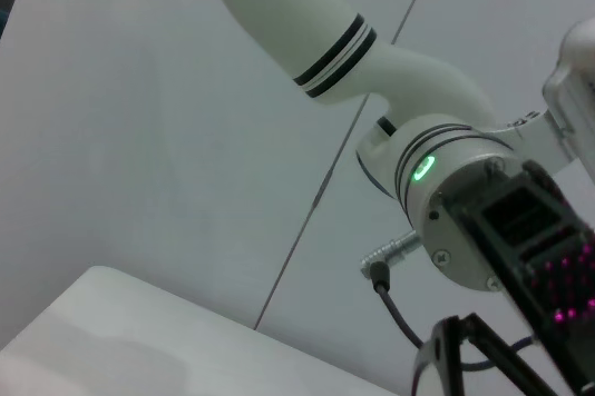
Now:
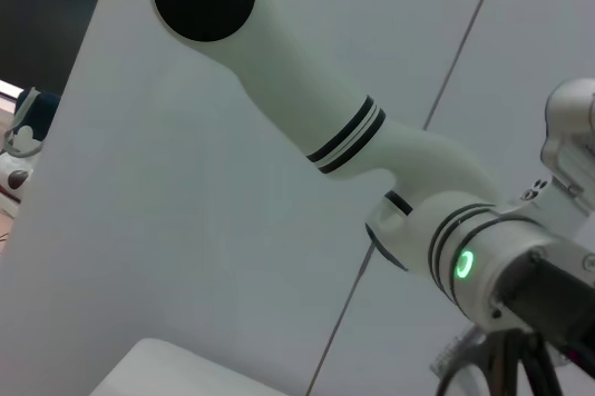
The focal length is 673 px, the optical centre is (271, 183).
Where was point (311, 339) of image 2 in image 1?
[263, 270]
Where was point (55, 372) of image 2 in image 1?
[6, 296]
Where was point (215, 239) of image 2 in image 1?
[169, 169]
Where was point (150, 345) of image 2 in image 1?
[99, 273]
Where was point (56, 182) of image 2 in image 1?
[4, 106]
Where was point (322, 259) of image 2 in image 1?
[276, 192]
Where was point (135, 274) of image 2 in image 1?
[87, 202]
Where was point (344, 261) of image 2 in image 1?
[298, 195]
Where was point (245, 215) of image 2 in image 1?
[200, 145]
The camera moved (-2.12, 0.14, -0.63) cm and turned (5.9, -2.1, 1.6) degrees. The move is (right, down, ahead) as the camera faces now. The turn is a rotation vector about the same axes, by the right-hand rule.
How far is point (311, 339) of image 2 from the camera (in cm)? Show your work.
Same point in image 1: (263, 270)
Lens distortion: small
Without the rotation = (263, 270) rotated by (-5.9, 2.1, -1.6) degrees = (291, 342)
Disparity in x = 291 - 311 = -20 px
Pixels from centre = 291 - 271 = 20 px
Depth = (focal length · move right - pixels from centre · move ahead) / disparity = (673 · (-2.12) - 20 · (-0.63)) / (-20) = (-1426.76 - (-12.6)) / (-20) = -1414.16 / (-20) = 70.7 cm
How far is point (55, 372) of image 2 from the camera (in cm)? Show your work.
Same point in image 1: (6, 296)
Lens distortion: small
Without the rotation = (6, 296) rotated by (-5.9, 2.1, -1.6) degrees = (33, 374)
Disparity in x = 33 - 55 = -22 px
Pixels from centre = 33 - 271 = -238 px
Depth = (focal length · move right - pixels from centre · move ahead) / disparity = (673 · (-2.12) - (-238) · (-0.63)) / (-22) = (-1426.76 - 149.94) / (-22) = -1576.7 / (-22) = 71.7 cm
